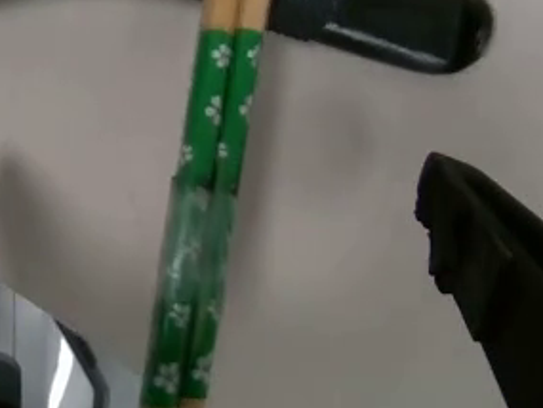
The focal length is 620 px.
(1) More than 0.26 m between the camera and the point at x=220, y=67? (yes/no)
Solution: No
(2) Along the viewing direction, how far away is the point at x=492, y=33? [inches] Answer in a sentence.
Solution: In this image, the depth of the point at x=492, y=33 is roughly 6 in.
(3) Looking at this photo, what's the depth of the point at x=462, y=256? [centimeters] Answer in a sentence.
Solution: Looking through the camera, the point at x=462, y=256 is about 12 cm away.
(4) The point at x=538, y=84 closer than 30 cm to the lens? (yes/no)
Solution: Yes
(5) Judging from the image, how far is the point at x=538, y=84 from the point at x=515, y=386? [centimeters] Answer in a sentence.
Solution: In the real scene, the point at x=538, y=84 and the point at x=515, y=386 are separated by 9 cm, point to point.
